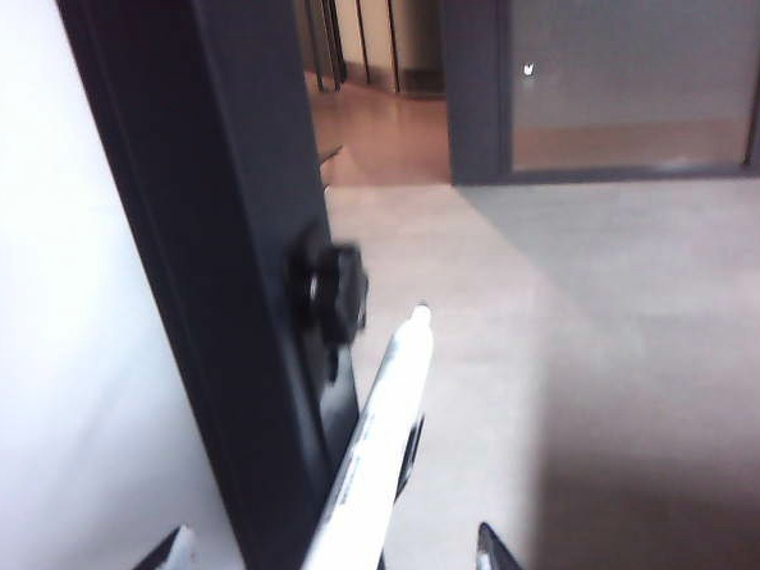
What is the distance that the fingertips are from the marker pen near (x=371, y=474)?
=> Roughly 4.8 cm.
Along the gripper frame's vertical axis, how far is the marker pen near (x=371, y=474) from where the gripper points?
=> Down: 2.9 cm.
